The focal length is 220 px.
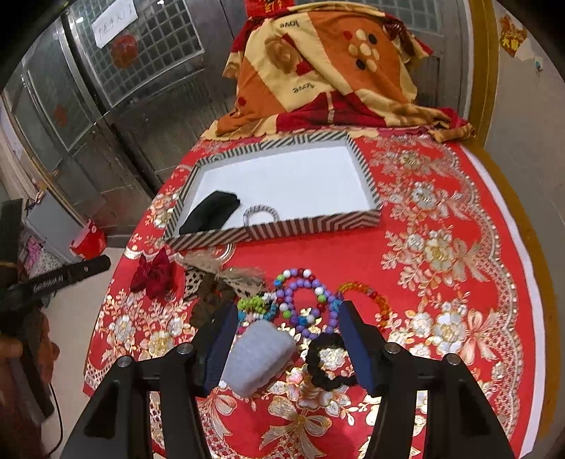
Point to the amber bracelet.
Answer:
(376,298)

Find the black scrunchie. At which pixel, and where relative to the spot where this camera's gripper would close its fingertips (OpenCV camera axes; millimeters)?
[325, 364], offset (42, 83, 75)

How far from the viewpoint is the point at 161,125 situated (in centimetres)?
80.0

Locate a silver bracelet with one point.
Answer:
[261, 214]

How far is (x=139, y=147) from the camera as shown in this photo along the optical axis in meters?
0.92

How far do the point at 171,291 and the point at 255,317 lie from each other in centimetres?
15.2

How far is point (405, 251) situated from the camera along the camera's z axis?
255mm

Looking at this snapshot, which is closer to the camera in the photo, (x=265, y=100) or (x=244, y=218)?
(x=244, y=218)

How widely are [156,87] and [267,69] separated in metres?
0.57

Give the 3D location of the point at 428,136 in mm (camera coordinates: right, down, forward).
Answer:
(353, -278, 393)

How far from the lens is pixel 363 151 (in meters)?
0.39

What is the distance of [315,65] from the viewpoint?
42.4 cm

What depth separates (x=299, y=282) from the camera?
10.07 inches

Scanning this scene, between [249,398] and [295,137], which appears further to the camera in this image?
[295,137]

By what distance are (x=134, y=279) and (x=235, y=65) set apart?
2.249ft

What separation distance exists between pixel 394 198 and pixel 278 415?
0.34 metres

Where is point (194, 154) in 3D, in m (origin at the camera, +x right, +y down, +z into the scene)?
(-0.255, -0.271, 0.531)

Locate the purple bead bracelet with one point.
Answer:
[307,304]

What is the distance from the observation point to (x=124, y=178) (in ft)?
3.35

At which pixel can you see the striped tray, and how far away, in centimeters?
[311, 224], 28.1 centimeters

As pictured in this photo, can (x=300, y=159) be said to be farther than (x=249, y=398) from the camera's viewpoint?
Yes

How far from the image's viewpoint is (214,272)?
0.869 ft
